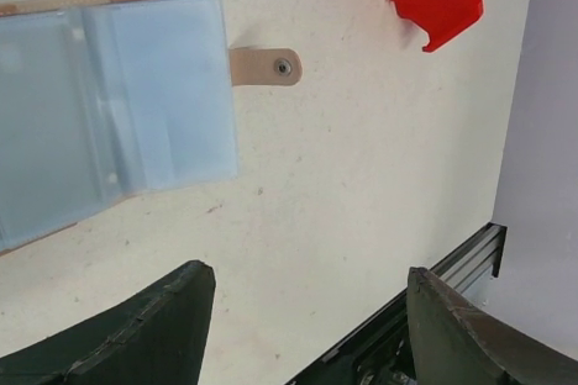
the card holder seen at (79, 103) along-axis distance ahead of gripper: 4.5 in
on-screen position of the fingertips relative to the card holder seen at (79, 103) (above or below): below
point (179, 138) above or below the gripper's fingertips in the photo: above
